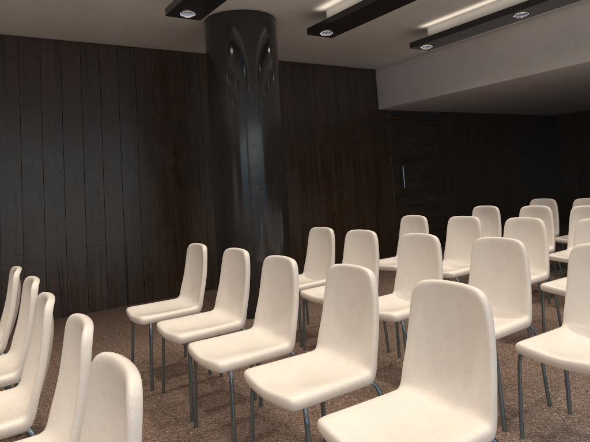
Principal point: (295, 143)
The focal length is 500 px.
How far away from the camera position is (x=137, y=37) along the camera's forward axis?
19.6 feet

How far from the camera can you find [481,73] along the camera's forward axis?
6.90 metres

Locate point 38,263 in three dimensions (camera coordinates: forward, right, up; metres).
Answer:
(5.51, -2.80, -1.31)

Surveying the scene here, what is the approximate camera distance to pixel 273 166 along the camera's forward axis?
526cm

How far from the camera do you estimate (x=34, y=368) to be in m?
2.25

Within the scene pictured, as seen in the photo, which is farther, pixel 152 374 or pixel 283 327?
pixel 152 374

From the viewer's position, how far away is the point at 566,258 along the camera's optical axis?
4.65m

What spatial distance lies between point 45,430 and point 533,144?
11.1 m

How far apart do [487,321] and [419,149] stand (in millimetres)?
7508

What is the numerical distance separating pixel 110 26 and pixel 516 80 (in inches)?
200

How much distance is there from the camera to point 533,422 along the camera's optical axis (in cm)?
260

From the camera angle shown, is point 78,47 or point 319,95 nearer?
point 78,47

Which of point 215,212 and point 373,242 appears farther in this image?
point 215,212

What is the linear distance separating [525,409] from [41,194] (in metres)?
5.04

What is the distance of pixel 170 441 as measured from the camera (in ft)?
8.74

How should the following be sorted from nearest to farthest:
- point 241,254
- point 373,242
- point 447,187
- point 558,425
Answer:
point 558,425 < point 241,254 < point 373,242 < point 447,187

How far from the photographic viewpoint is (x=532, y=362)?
3408 mm

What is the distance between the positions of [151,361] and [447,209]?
6.99 metres

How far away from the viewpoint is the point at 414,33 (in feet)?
21.6

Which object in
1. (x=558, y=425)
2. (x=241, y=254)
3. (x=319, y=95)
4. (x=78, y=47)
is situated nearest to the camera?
(x=558, y=425)

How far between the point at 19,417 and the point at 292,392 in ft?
3.49

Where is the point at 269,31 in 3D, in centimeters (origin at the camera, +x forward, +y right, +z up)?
(542, -28, 119)

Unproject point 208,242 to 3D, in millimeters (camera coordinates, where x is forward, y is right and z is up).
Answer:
(6632, -1131, -1300)
